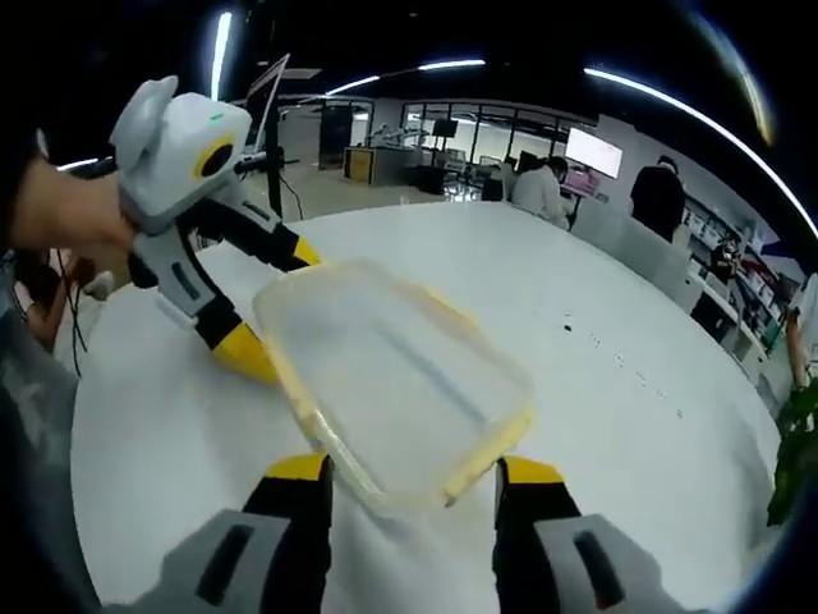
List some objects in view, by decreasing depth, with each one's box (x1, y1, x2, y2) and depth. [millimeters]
1. computer monitor: [432, 119, 458, 138]; 3058 mm
2. computer monitor: [564, 166, 599, 197]; 2000 mm
3. computer monitor: [565, 128, 622, 179]; 1716 mm

